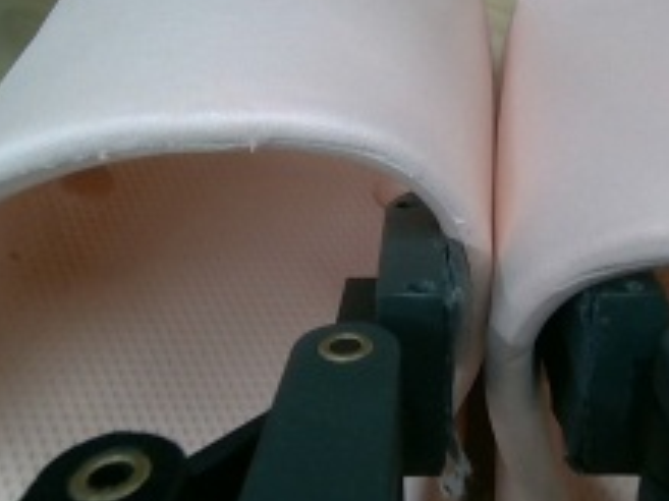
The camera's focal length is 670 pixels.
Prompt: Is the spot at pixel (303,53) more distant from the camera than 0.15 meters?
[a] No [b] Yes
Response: [a]

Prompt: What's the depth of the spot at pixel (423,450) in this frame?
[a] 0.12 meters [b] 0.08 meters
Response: [b]

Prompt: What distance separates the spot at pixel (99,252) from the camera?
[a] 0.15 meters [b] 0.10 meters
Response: [a]

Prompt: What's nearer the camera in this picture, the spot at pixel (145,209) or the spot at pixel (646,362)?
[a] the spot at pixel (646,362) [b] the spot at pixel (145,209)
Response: [a]

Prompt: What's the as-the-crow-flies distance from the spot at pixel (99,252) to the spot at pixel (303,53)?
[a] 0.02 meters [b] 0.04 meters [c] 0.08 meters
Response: [c]

